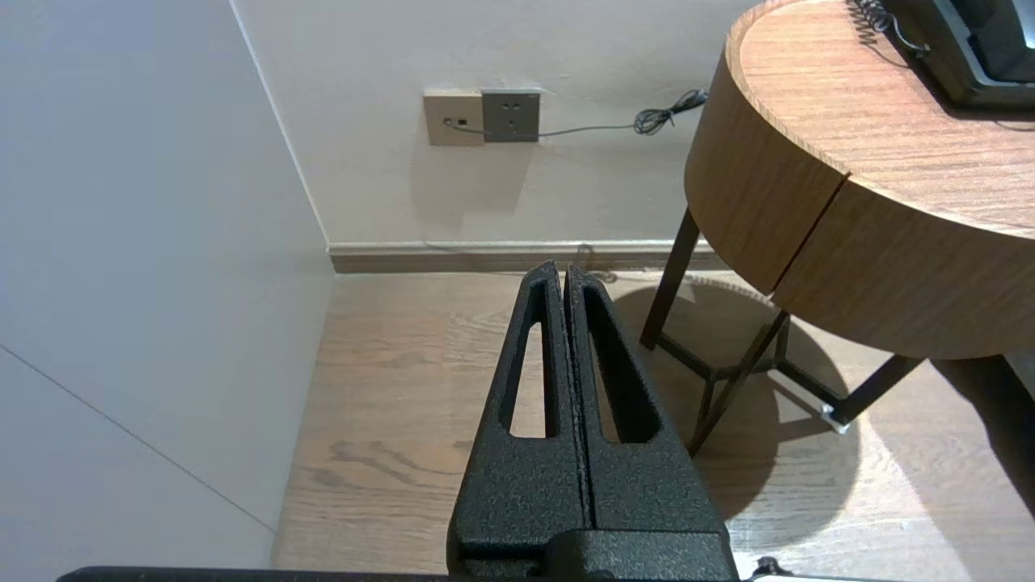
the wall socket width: 87 millimetres
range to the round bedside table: 448 millimetres
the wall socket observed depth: 811 millimetres
